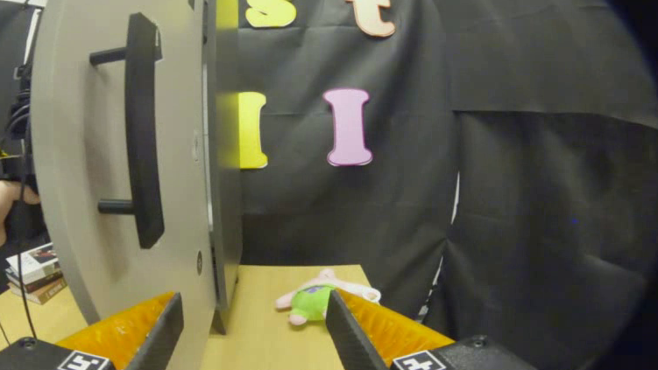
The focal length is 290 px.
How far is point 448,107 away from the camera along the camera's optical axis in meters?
1.01

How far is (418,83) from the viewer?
994 mm

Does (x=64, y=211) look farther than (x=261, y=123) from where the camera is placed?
No

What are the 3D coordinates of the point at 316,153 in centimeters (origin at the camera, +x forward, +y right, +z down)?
(100.6, -4.1, -12.7)

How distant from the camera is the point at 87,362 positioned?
0.05 meters

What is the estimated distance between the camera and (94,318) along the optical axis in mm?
97

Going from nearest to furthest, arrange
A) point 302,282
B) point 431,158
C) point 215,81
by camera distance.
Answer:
point 215,81 → point 302,282 → point 431,158

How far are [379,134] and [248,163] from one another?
0.50 metres

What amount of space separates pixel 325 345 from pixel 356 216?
1.954 ft

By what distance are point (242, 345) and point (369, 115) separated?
90.9 cm

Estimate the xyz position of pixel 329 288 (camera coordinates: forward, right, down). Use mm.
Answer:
(645, 14, 281)

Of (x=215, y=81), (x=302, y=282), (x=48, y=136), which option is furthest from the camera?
(x=302, y=282)

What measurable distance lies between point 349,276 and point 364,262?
0.709 ft

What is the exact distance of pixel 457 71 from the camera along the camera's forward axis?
94.9cm

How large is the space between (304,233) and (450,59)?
0.99 m

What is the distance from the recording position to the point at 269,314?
629mm

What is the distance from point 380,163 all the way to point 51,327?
1.19 metres

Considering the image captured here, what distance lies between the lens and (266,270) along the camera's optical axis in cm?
85.3

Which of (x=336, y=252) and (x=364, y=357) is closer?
(x=364, y=357)

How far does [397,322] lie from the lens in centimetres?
11.1

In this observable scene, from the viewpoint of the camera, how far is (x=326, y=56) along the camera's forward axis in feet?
3.15

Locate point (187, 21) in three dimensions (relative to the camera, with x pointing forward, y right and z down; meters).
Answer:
(0.292, -0.175, -0.264)

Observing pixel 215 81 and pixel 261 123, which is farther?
pixel 261 123
